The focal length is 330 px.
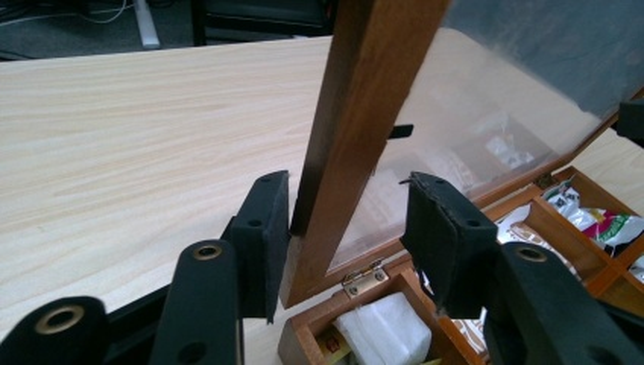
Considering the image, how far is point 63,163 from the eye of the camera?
0.771 feet

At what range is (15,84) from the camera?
280mm

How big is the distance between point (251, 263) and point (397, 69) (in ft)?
0.173

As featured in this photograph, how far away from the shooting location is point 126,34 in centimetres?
150.6

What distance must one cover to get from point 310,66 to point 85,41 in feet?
4.910

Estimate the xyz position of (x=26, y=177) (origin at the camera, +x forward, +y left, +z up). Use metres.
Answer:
(0.222, 0.201, 0.004)

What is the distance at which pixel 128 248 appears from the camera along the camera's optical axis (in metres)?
0.203

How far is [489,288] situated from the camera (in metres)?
0.074

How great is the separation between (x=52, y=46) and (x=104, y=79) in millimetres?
1448

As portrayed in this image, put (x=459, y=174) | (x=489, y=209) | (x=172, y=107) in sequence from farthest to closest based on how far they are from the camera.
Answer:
(x=172, y=107)
(x=489, y=209)
(x=459, y=174)

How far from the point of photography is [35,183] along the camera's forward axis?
0.724 feet

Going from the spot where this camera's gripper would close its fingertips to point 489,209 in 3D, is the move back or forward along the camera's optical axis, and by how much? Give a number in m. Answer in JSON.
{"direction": "forward", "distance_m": 0.101}

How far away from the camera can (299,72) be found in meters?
0.381

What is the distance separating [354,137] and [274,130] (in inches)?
9.36

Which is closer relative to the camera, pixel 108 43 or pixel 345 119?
pixel 345 119

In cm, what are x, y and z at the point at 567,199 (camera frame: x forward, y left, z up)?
(24.3, -18.2, -1.3)

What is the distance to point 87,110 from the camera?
276 millimetres

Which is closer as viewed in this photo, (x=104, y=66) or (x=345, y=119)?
(x=345, y=119)

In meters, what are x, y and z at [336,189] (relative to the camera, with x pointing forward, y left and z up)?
(0.086, -0.004, -0.002)

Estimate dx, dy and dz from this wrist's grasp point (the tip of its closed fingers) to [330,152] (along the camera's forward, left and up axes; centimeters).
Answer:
(-3.8, 0.8, 1.4)

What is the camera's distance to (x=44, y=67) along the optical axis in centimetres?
30.2

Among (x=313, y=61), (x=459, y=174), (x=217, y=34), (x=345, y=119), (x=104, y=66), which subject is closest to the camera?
(x=345, y=119)

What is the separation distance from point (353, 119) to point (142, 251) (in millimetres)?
187

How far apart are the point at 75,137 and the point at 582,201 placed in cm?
39.7

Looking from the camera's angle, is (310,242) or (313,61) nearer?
(310,242)

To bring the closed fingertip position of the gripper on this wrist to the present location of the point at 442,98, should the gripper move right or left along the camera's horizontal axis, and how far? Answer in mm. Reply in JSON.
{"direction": "right", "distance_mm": 22}

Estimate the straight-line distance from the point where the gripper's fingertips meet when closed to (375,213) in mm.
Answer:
13
